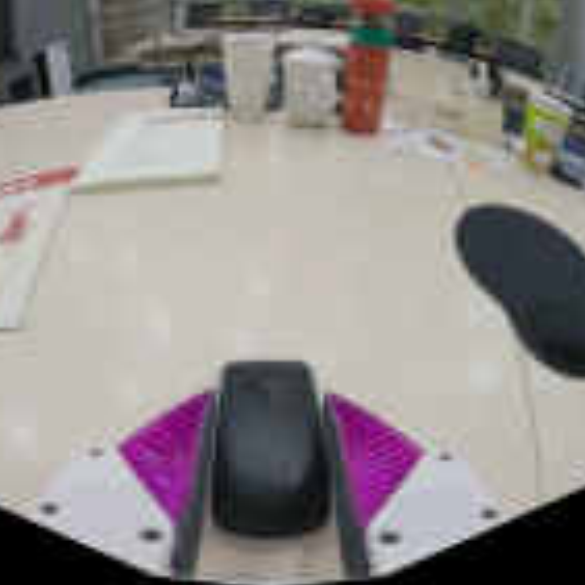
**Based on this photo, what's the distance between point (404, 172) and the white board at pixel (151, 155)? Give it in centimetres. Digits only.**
32.1

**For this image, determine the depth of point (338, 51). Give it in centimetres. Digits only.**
135.8

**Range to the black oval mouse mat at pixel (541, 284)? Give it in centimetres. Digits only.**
28.8

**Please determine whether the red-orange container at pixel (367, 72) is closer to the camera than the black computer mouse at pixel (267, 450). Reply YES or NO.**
NO

